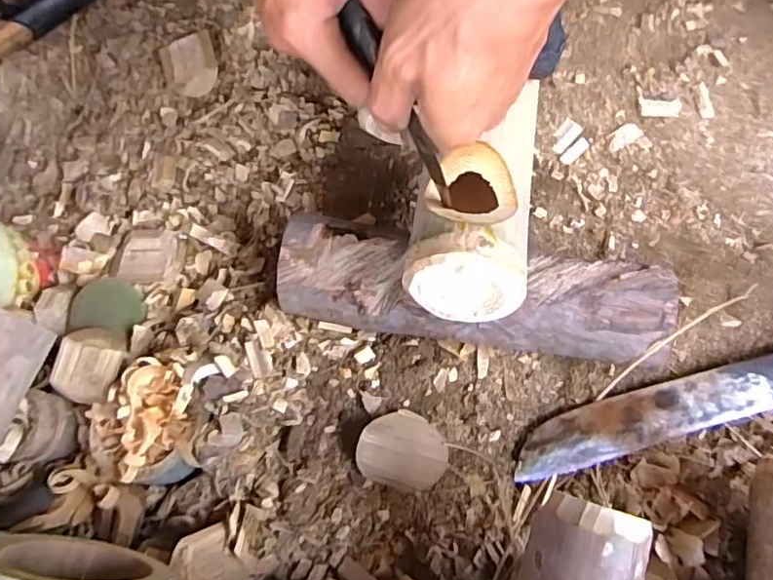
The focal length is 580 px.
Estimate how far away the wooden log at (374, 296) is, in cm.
41.3
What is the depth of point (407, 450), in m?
0.384
